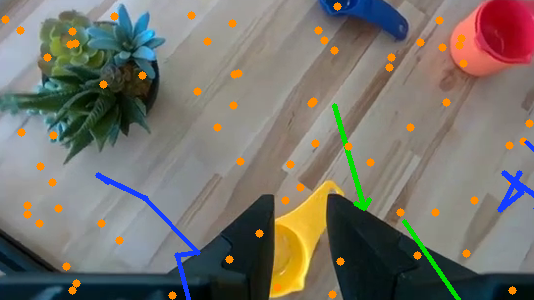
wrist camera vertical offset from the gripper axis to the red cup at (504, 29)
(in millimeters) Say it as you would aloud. sixty-nine millimetres up
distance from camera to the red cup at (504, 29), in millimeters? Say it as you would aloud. three hundred ninety-five millimetres
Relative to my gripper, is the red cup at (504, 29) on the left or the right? right
